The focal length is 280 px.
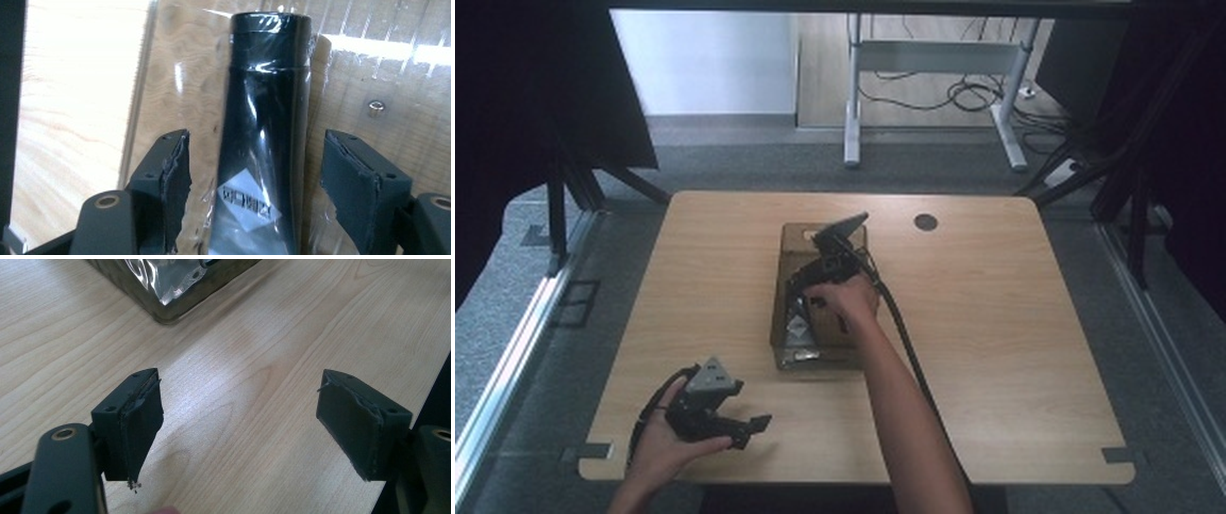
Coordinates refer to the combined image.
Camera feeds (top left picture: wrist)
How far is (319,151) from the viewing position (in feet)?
0.47

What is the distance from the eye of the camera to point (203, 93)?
18.0cm

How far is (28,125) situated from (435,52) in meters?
0.36

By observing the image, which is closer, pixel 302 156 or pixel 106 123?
pixel 302 156

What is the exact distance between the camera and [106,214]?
62mm

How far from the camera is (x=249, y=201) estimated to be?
0.14m

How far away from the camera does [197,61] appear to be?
0.594ft

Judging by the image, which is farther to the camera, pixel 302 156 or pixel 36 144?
pixel 36 144

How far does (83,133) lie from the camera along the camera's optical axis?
9.93 inches

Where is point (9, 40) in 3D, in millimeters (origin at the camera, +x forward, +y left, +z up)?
(908, 695, 283)

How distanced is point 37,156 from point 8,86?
0.83 metres

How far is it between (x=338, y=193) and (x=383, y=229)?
1.8cm

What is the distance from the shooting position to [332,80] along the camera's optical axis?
13.9 centimetres

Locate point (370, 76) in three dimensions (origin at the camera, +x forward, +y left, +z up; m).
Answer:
(0.130, -0.069, 0.024)

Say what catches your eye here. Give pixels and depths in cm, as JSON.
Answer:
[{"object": "black tube", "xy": [266, 139], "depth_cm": 12.6}, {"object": "box", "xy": [383, 78], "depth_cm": 12.7}]

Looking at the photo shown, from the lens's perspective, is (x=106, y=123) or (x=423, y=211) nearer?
(x=423, y=211)

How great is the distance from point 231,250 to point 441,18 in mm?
153

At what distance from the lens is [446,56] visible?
0.12 metres
